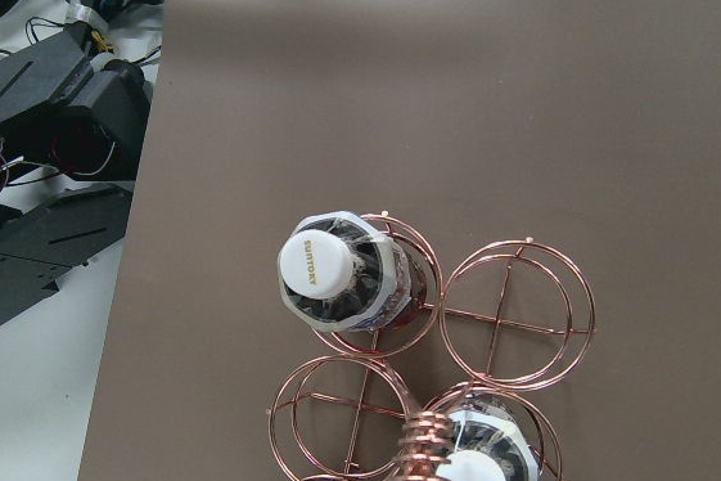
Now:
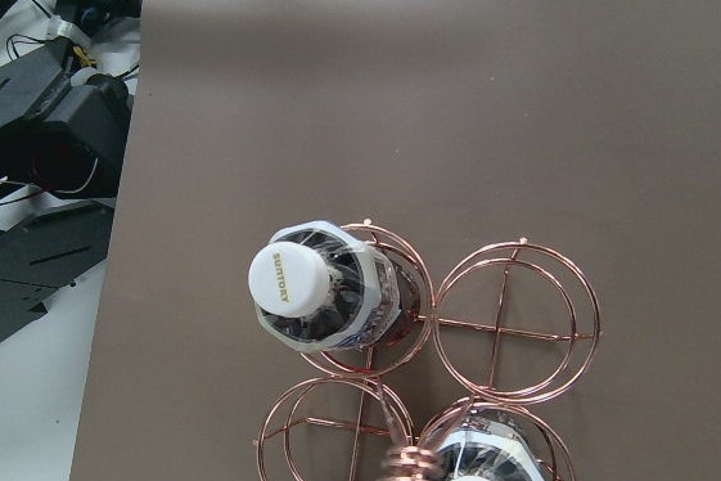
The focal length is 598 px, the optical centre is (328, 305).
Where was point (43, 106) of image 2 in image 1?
[67, 90]
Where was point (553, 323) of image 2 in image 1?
[550, 317]
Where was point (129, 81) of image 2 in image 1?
[145, 67]
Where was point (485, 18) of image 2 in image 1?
[495, 22]
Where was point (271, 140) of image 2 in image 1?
[287, 132]
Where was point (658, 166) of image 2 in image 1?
[653, 170]
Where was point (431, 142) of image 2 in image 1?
[440, 139]
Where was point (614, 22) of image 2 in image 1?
[618, 31]
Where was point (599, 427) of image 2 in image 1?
[588, 413]
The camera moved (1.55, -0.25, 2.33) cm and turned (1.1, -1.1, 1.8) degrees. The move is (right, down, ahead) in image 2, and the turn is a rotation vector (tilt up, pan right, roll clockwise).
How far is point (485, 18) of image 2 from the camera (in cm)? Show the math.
In image 1: (495, 22)
Lens distortion: small
With the camera's turn undone = (495, 22) rotated by (-1.1, 1.1, -1.8) degrees = (497, 29)
Parallax in x = 497 - 485 = 12 px
Pixels from centre = 497 - 328 = 169 px
Depth = (focal length * move right - pixels from centre * move ahead) / parallax = (598 * 1.55 - 169 * 2.33) / 12 = (926.9 - 393.77) / 12 = 533.13 / 12 = 44.4 cm
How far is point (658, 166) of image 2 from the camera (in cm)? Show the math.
In image 1: (653, 170)
Lens distortion: small
With the camera's turn undone = (653, 170) rotated by (-1.1, 1.1, -1.8) degrees = (662, 170)
Parallax in x = 662 - 658 = 4 px, too small to triangulate
Depth ≈ 41.5 cm
